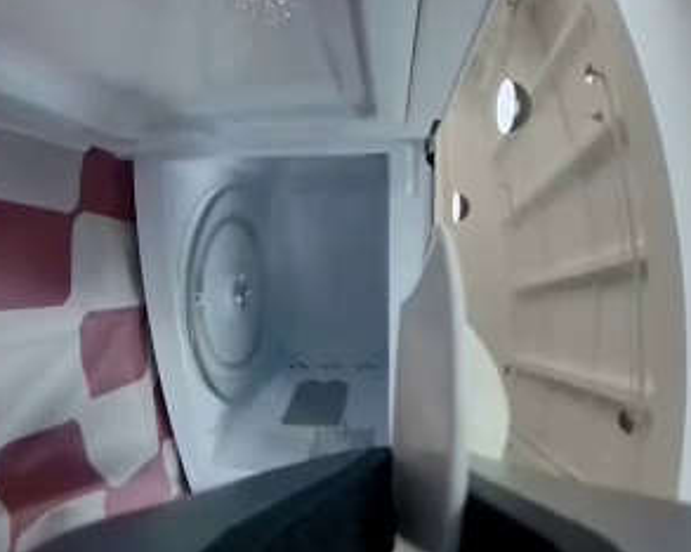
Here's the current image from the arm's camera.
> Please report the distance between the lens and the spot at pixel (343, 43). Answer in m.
0.132
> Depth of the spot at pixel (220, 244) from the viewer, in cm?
37.6
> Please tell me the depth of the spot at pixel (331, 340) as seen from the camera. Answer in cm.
56.4
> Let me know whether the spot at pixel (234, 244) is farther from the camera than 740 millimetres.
nope
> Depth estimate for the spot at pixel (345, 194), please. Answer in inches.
20.3
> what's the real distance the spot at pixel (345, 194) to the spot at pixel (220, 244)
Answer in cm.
21.2
